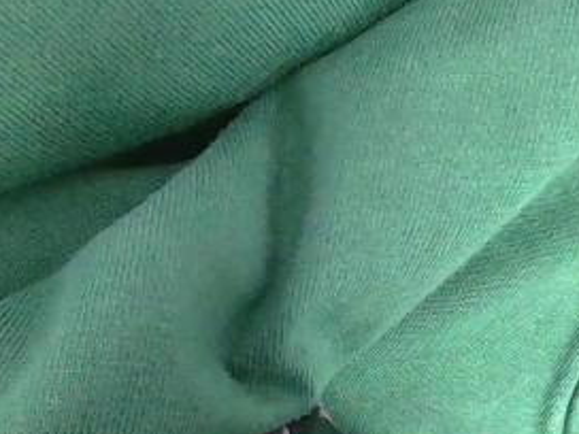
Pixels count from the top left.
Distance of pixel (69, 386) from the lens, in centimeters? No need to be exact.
9 centimeters from the camera.

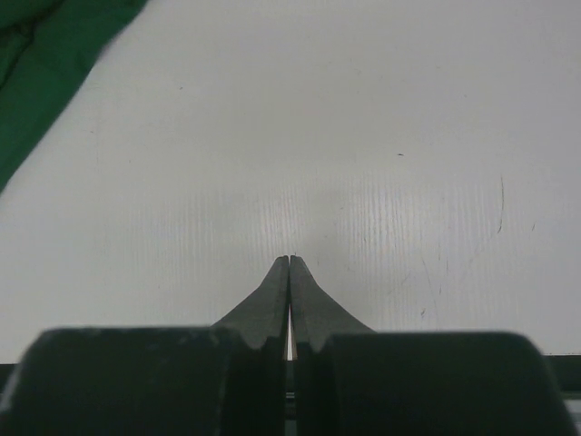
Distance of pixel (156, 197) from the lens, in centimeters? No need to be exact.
33 centimeters from the camera.

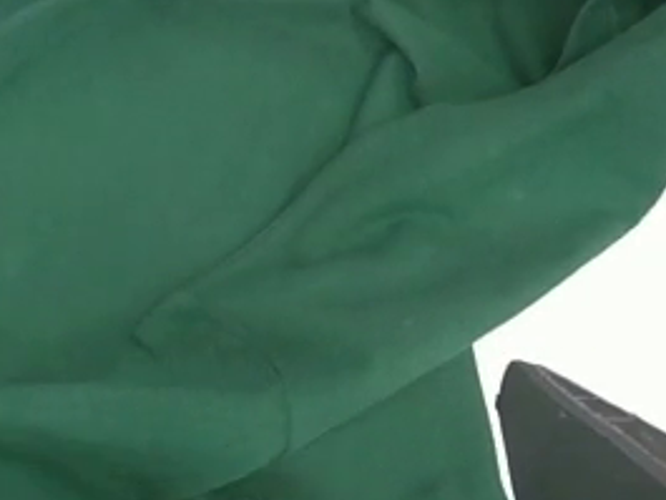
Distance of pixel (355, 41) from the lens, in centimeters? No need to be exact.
47 centimeters from the camera.

